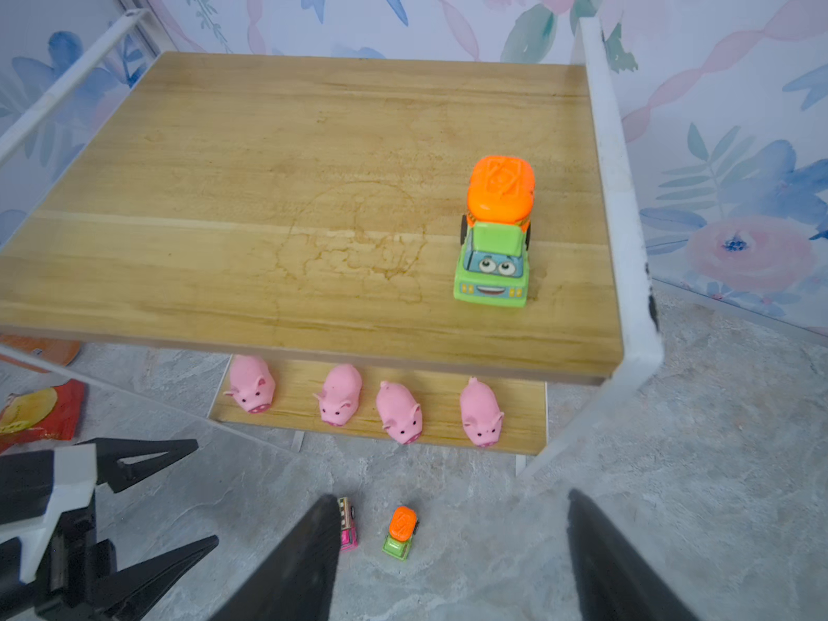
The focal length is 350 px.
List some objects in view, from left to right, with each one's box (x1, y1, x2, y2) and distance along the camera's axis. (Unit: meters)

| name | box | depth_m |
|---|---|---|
| wooden shelf | [211, 360, 547, 455] | 0.306 |
| pink toy pig | [224, 355, 275, 413] | 0.289 |
| pink toy pig | [314, 364, 362, 427] | 0.281 |
| pink toy pig | [376, 381, 423, 444] | 0.275 |
| green orange toy truck | [383, 506, 418, 561] | 0.378 |
| green orange toy truck | [454, 156, 535, 307] | 0.130 |
| pink toy pig | [460, 377, 504, 447] | 0.272 |

